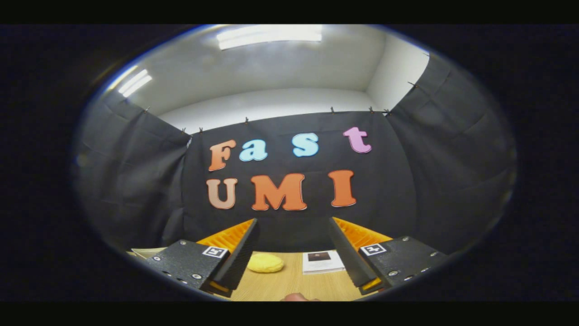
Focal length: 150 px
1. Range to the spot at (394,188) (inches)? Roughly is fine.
The camera is 33 in from the spot at (394,188).
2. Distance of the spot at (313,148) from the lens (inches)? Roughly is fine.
I'd estimate 40 in.
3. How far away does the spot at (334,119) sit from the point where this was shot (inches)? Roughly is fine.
Maybe 43 in.
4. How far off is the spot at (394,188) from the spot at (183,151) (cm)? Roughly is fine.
Around 171 cm, point to point.
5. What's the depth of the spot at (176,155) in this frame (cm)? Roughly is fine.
It's roughly 96 cm from the lens.
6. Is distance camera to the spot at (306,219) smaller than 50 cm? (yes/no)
no
